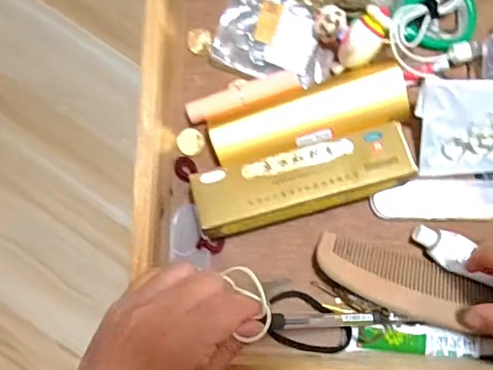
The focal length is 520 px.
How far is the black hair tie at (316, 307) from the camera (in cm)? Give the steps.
Edges: (270, 328), (348, 346)
Actual span ≈ 6.0 cm
Span in pixels = √((348 - 270)² + (346 - 328)²) = 80 px
Depth = focal length × actual span / span in pixels = 520 × 6.0 / 80 = 39.0 cm
